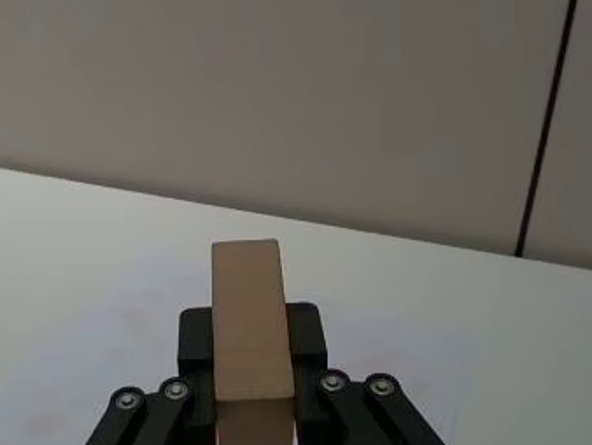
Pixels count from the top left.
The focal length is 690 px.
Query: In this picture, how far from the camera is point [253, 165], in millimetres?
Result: Close to 498 millimetres.
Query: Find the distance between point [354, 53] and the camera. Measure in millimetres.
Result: Depth: 447 millimetres.
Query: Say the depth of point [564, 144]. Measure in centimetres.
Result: Depth: 44.3 centimetres.
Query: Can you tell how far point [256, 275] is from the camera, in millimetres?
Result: Close to 166 millimetres.
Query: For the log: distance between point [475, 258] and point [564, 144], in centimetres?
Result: About 9.1 centimetres, straight-line.
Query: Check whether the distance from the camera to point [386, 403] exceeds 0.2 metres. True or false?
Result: false
